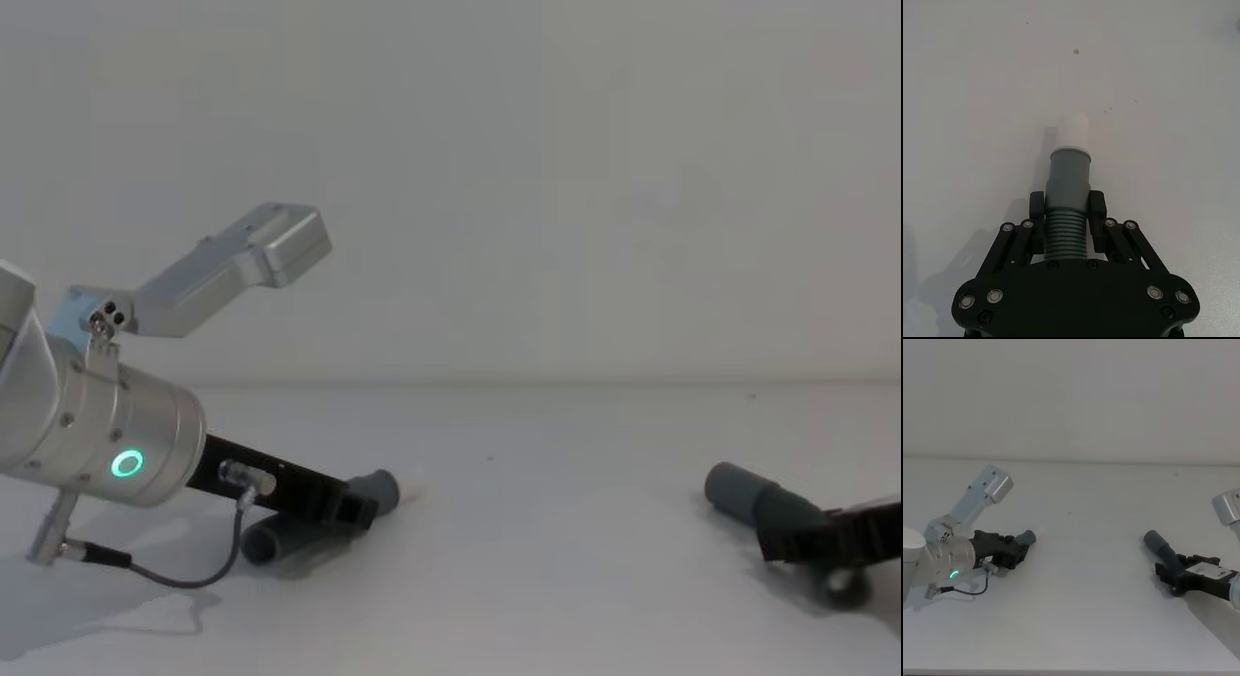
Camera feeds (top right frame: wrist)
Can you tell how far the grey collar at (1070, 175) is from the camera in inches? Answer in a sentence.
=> That's 6.5in.
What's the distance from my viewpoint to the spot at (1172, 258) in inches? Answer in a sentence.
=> The depth is 6.5in.
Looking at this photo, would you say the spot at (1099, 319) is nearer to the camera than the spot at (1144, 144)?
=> Yes.
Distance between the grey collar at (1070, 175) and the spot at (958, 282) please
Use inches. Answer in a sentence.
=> It's about 3.6in.
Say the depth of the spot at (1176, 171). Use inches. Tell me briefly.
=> Depth: 7.5in.
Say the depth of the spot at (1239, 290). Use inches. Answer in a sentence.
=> I'd estimate 6.2in.
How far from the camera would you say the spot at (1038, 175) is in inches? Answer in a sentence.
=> The depth is 7.5in.
